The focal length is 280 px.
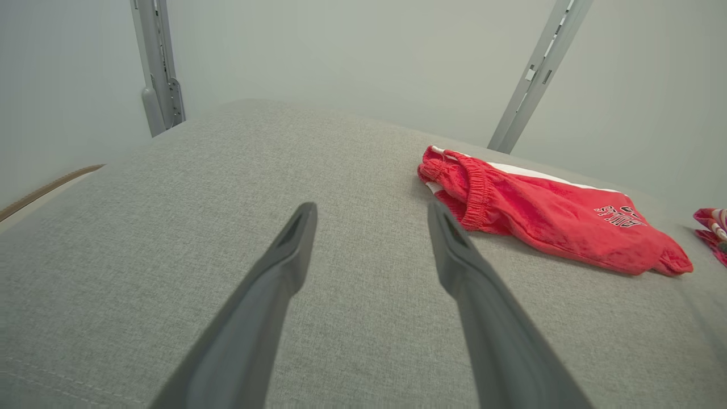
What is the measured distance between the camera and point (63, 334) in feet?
0.535

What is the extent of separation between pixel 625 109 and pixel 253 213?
0.941 meters

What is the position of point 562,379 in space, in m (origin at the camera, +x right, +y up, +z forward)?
(0.038, -0.035, 0.051)

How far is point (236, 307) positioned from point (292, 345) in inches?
5.59

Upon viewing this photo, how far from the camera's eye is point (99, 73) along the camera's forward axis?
559 mm

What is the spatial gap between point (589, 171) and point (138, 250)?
3.440ft

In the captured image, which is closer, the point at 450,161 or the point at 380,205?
the point at 380,205

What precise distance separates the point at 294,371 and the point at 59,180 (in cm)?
65.1

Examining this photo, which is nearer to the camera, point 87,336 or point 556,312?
point 87,336

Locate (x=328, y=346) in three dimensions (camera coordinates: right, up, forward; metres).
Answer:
(-0.024, -0.102, 0.186)

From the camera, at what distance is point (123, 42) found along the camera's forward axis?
1.980 feet

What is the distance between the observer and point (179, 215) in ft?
0.790

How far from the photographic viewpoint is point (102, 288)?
0.604ft

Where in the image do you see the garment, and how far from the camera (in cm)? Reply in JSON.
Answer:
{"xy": [546, 209], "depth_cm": 26.8}

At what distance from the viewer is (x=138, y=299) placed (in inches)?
7.24

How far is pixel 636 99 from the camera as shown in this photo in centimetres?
68.4

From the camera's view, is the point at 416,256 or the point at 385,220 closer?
the point at 416,256

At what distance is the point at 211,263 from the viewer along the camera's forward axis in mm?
212
